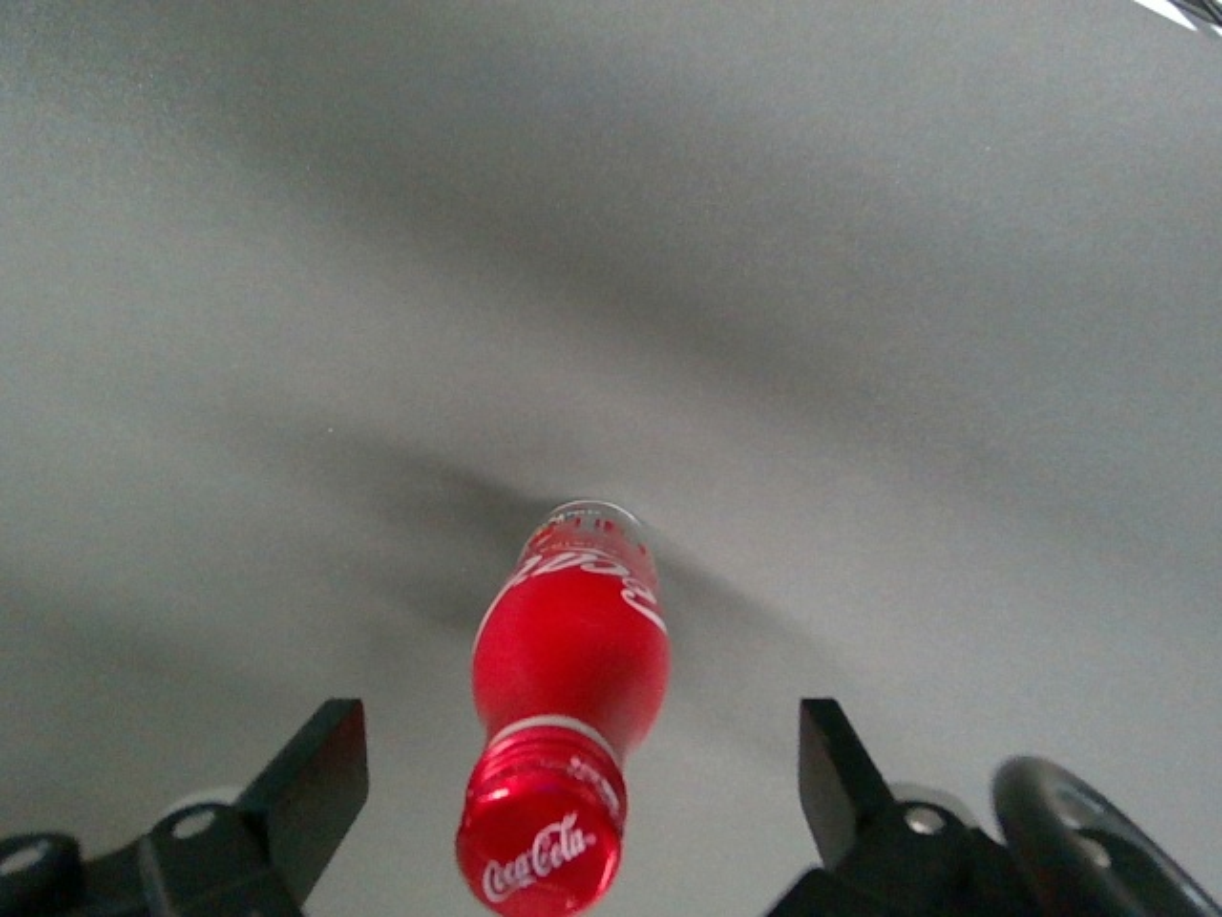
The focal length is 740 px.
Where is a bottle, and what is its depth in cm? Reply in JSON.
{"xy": [569, 660], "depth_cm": 15.4}
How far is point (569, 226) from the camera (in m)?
0.28
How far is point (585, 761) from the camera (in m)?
0.12
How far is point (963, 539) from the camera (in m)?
0.30
